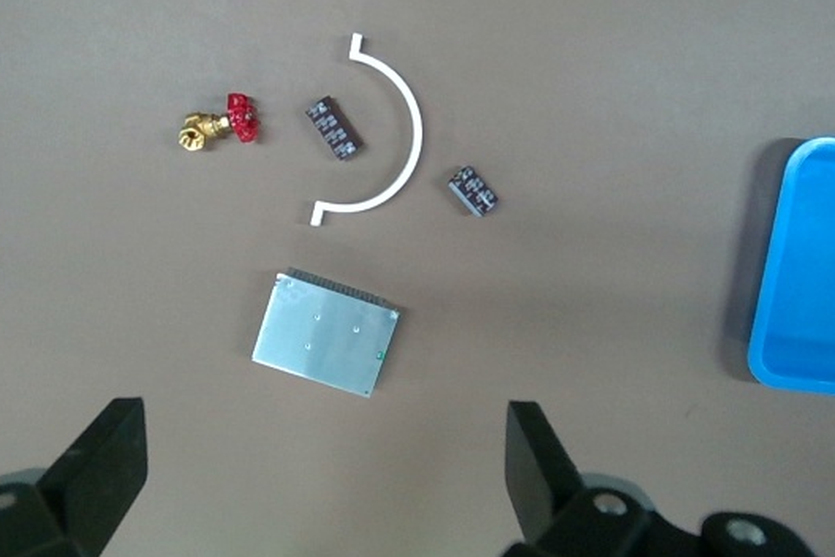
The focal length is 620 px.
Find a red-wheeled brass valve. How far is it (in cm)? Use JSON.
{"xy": [241, 117], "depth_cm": 60.4}
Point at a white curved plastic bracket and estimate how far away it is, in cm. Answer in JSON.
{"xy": [356, 54], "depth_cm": 61.6}
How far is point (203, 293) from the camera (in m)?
0.668
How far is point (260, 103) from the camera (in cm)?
64.1
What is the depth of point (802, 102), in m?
0.628
